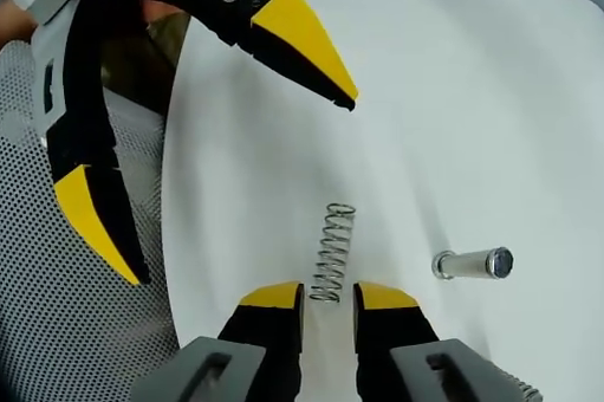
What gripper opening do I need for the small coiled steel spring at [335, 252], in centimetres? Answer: 1.6 centimetres
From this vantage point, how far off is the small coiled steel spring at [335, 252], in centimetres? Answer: 12.9 centimetres
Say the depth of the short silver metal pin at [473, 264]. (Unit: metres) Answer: 0.080 metres
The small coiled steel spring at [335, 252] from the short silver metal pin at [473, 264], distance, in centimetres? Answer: 7.1 centimetres
